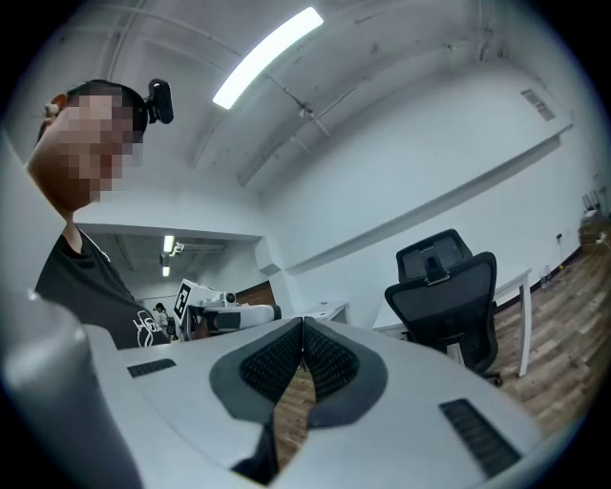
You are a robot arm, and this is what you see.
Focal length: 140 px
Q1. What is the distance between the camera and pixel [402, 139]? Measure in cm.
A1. 126.5 centimetres

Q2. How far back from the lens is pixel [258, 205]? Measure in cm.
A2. 241.9 centimetres

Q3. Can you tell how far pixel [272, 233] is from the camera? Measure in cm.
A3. 234.2 centimetres

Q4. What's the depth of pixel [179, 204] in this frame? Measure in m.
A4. 1.407 metres

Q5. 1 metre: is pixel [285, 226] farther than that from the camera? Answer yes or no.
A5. Yes

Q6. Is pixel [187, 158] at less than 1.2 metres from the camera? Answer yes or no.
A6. No

